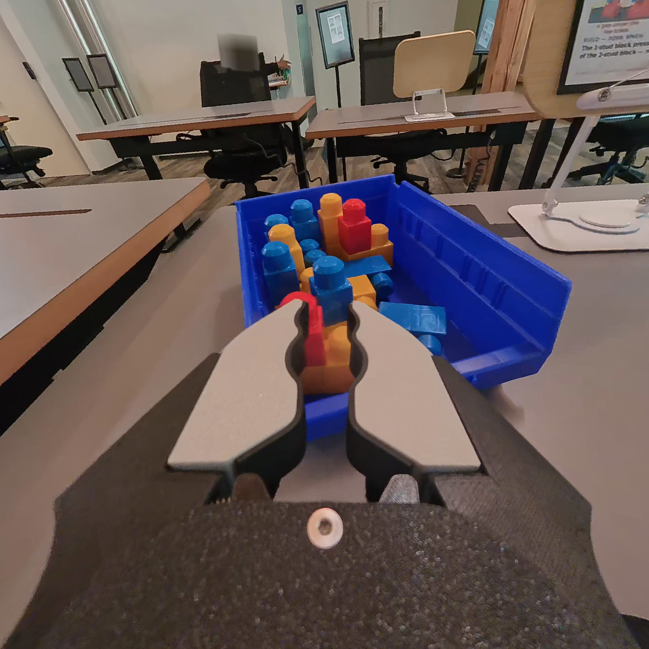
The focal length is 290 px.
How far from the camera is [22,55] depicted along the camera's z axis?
11.234 feet

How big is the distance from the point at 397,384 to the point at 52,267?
0.462m

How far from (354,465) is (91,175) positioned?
18.824ft

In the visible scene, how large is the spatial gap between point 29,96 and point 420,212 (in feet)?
18.557

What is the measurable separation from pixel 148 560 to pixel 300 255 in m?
0.289

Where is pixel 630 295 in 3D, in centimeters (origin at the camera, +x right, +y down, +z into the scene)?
(34.2, -3.3, 32.1)

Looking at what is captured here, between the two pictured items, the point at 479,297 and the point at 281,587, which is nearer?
the point at 281,587

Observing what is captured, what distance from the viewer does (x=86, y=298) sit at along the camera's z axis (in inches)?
13.75

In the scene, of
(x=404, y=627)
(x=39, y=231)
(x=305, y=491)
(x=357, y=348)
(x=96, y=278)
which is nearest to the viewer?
(x=404, y=627)

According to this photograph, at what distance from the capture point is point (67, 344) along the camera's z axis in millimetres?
354

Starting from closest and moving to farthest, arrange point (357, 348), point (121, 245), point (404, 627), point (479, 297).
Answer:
point (404, 627) → point (357, 348) → point (479, 297) → point (121, 245)

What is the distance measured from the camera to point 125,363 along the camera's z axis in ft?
1.058

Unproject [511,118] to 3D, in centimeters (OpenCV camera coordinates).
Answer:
(86.6, -95.3, 133.8)

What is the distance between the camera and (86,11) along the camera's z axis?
11.138ft

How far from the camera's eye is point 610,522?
17.6 cm

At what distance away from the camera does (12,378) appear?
0.299 meters

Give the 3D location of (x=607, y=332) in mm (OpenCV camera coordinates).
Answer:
(282, 8, 286)

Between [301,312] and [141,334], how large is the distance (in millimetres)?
316

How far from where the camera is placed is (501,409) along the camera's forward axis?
23.9 cm

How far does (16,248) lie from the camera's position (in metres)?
0.428

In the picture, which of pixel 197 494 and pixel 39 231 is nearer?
pixel 197 494

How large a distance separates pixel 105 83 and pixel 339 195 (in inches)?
197.91
